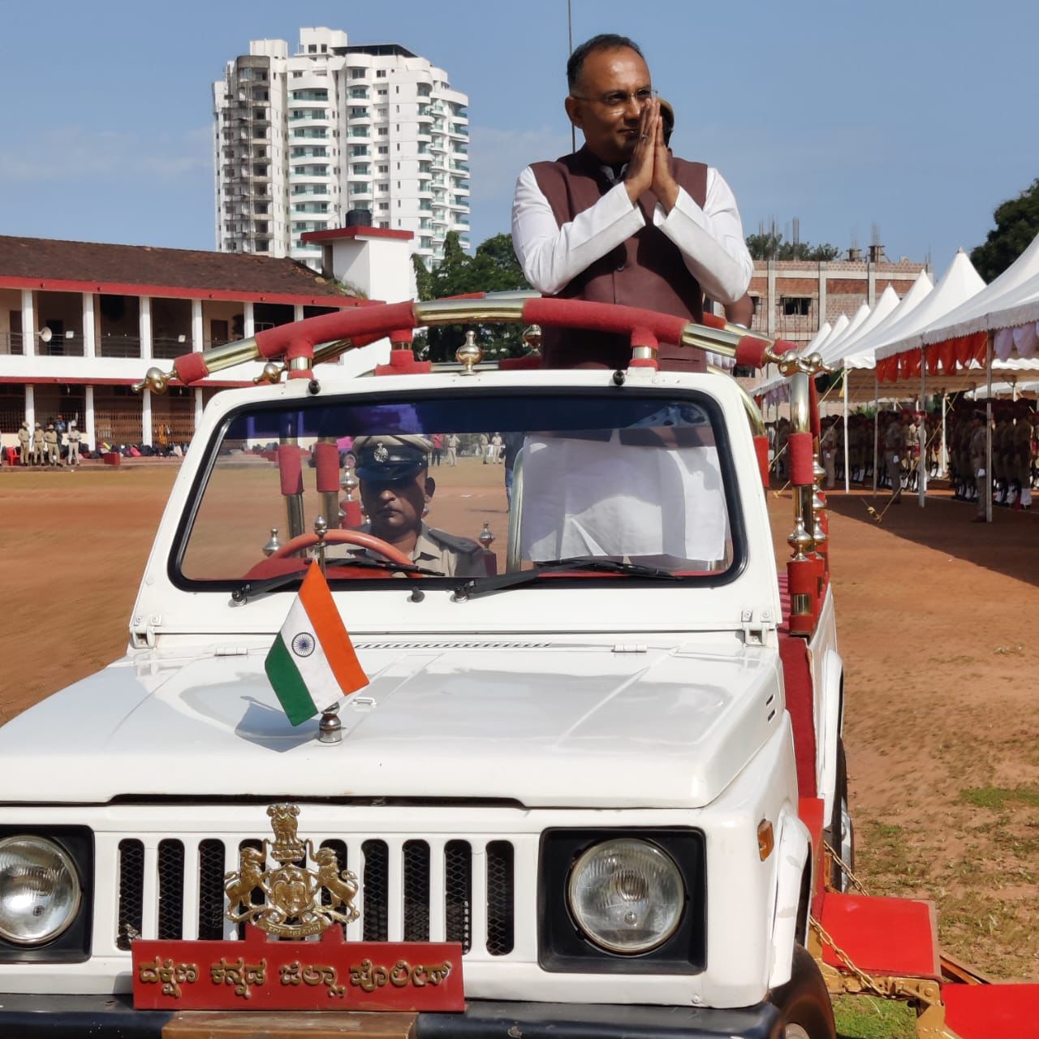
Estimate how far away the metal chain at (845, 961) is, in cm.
300.6
